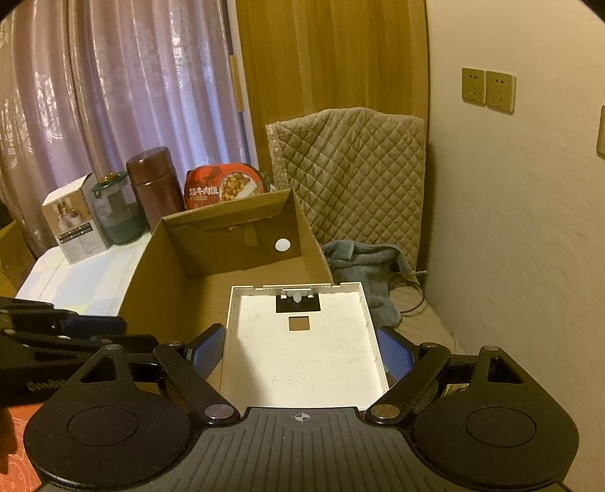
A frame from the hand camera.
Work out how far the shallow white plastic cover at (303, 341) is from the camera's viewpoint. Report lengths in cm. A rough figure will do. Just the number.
14

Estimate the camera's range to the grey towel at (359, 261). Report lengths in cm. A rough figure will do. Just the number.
76

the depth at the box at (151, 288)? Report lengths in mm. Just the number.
328

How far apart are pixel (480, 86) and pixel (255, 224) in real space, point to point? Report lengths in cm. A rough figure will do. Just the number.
59

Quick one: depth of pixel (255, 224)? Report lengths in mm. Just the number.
435

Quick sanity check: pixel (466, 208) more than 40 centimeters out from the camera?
Yes.

